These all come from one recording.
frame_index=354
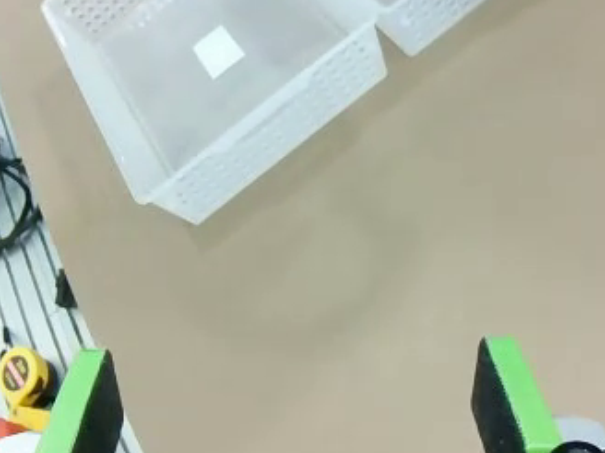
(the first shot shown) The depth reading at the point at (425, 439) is 40.0 cm.
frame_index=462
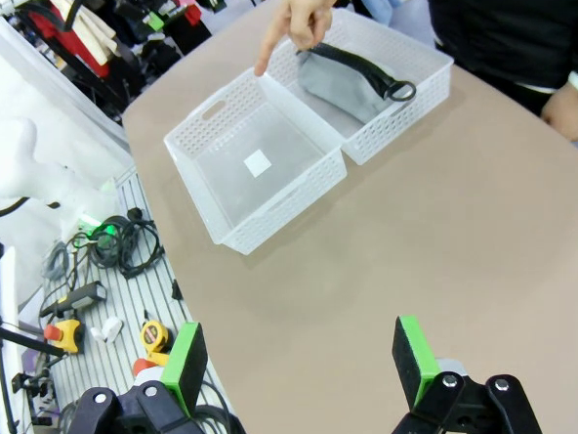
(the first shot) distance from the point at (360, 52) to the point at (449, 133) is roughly 8.6 cm
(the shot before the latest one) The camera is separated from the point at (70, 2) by 60.5 cm.
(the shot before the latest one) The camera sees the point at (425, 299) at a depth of 43.4 cm.
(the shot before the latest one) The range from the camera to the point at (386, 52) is 51.5 cm.
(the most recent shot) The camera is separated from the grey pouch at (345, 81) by 53.1 cm.
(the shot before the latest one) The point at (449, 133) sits 47.1 cm from the camera.
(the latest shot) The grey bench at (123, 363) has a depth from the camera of 68.8 cm.
